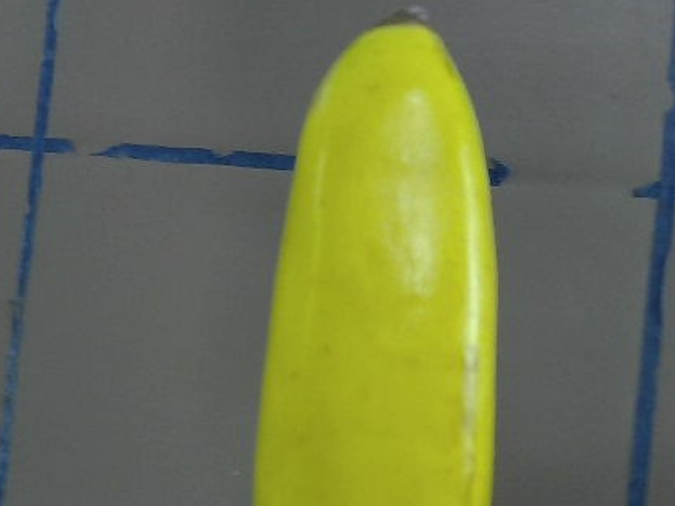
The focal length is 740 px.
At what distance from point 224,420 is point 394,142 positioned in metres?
0.36

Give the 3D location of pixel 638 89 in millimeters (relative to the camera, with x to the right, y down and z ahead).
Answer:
(171, -93, 439)

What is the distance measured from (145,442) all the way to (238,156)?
0.638 ft

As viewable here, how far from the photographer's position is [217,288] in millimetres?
471

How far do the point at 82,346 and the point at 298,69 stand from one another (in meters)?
0.23

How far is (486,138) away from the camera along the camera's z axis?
0.45 meters

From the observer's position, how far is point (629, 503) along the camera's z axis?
1.380 ft

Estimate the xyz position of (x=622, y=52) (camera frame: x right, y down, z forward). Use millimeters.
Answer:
(163, -115, 443)

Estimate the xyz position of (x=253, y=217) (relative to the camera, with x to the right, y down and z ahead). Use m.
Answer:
(-0.054, -0.022, 0.471)

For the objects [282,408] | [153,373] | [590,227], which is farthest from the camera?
[153,373]

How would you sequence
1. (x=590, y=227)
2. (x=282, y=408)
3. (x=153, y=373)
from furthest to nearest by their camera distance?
1. (x=153, y=373)
2. (x=590, y=227)
3. (x=282, y=408)

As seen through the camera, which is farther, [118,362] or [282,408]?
[118,362]

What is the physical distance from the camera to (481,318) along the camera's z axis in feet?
0.42

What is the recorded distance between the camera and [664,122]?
0.44m

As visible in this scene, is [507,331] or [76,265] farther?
[76,265]

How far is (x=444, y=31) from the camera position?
46.1 cm

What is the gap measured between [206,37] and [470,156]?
1.263 feet

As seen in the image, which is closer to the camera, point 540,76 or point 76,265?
point 540,76

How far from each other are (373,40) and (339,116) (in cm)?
2.1

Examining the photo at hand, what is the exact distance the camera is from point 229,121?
47.9 cm

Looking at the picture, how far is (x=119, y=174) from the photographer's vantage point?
0.49 meters

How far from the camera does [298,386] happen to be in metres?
0.13

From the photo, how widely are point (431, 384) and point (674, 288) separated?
34.9 cm
